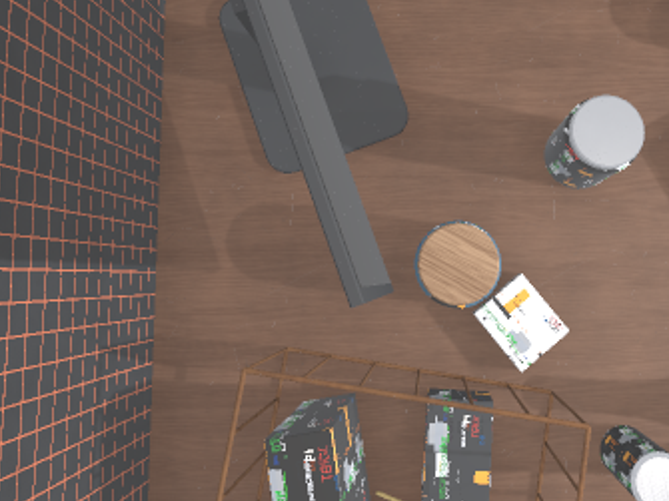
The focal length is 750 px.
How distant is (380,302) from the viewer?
0.85 m

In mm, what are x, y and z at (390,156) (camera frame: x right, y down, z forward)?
(64, -107, 851)

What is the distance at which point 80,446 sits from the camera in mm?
710

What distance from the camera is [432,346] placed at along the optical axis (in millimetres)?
837

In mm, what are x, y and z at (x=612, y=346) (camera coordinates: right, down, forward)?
(307, 108, 812)

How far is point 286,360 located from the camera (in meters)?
0.85

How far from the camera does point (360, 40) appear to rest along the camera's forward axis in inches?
33.47

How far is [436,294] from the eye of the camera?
28.85 inches

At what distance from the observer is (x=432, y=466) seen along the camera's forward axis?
30.08 inches

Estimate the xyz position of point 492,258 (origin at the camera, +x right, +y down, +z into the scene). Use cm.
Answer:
(15.5, 0.8, 72.7)

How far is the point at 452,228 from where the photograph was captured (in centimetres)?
73.3

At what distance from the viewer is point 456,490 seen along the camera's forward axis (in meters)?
0.76
